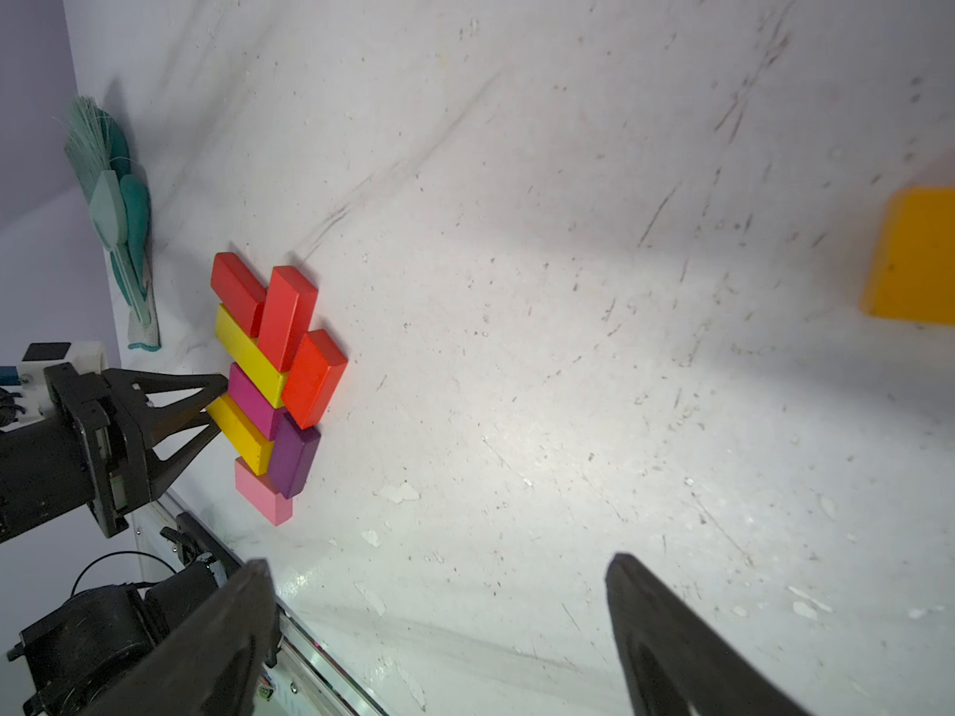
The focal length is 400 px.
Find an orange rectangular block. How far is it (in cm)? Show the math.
Location: (321, 361)
Endpoints: (292, 369), (334, 390)
Span in pixels = √((334 - 292)² + (390 - 369)²) = 47 px
True span ≈ 3.1 cm
Depth = focal length × true span / span in pixels = 400 × 3.1 / 47 = 26.4 cm
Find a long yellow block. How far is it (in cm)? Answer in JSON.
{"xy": [242, 349], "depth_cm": 29.7}
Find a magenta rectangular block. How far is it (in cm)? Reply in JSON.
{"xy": [265, 416], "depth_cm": 29.2}
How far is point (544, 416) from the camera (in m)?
0.176
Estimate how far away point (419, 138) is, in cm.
18.9
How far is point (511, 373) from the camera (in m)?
0.182
